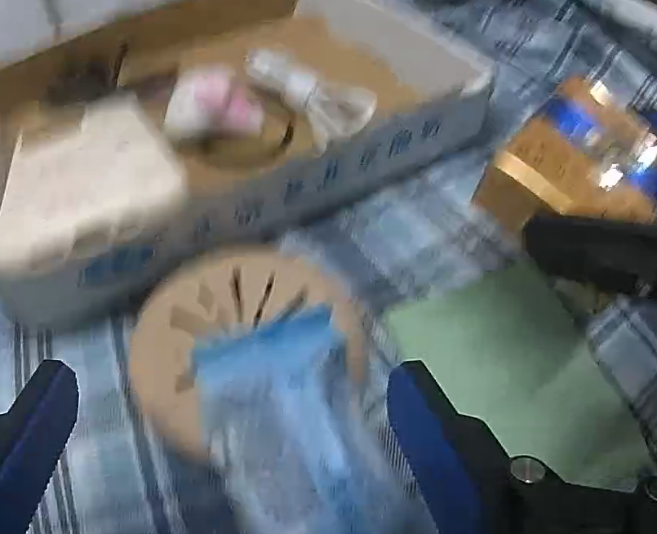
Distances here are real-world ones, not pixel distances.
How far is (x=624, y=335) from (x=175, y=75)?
27.9cm

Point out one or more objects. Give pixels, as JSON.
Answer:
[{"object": "blue plastic tissue packet", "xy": [291, 442]}]

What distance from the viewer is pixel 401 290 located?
0.197 meters

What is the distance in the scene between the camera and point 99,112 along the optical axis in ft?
0.795

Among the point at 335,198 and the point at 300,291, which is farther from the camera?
the point at 335,198

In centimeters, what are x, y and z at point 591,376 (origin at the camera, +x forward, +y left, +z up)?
(16.4, -9.8, -4.0)

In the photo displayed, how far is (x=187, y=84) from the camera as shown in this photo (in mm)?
239

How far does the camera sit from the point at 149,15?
27.8 centimetres

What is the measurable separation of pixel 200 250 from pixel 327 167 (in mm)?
60

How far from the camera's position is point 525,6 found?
1.036 feet

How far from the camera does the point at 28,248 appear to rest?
0.138 metres

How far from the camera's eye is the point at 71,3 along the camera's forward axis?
3.513 ft

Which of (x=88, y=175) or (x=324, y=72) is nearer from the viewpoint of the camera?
(x=88, y=175)

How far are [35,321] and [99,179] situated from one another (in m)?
0.061

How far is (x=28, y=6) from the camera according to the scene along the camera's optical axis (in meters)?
1.012

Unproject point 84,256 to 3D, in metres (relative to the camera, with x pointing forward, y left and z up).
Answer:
(0.156, 0.082, 0.003)

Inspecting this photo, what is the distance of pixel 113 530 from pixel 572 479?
0.486ft

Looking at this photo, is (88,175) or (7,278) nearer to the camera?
(7,278)
